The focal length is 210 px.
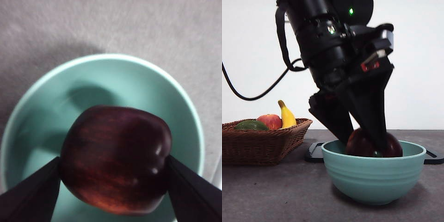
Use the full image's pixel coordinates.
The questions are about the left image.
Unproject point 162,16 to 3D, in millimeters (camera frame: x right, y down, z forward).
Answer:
(48, -87, 193)

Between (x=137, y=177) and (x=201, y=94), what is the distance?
13.5cm

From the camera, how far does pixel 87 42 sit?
0.178m

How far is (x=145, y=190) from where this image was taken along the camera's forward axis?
0.330 ft

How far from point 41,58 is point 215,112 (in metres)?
0.168

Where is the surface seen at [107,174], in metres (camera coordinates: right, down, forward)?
(-0.002, 0.031, 0.101)

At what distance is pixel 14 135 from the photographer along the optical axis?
0.396 feet

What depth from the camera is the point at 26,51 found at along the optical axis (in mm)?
167

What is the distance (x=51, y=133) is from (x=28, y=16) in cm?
9.4

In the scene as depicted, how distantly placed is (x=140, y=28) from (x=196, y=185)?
147 millimetres

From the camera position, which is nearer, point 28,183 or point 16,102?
point 28,183

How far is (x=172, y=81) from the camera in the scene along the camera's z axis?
13.6 cm

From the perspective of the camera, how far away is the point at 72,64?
12.1cm

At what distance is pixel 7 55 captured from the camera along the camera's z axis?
16.4cm

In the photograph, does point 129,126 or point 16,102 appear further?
point 16,102

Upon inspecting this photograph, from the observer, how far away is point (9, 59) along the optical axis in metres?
0.164

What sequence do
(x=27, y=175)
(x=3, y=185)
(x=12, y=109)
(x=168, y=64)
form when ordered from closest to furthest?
(x=3, y=185) → (x=27, y=175) → (x=12, y=109) → (x=168, y=64)
